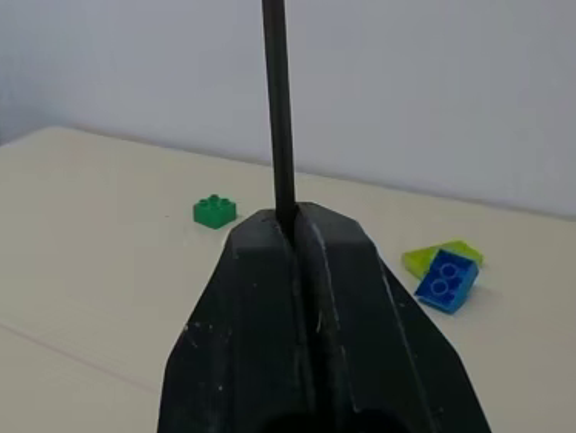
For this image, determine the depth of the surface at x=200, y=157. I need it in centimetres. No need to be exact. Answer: 78
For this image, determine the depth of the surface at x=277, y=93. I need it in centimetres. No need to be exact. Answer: 10
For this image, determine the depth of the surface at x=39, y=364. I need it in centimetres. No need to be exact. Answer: 43
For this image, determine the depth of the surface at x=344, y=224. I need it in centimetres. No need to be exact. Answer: 9
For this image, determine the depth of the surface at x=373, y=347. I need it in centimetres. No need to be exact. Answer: 7
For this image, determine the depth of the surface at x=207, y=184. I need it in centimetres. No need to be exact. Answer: 71
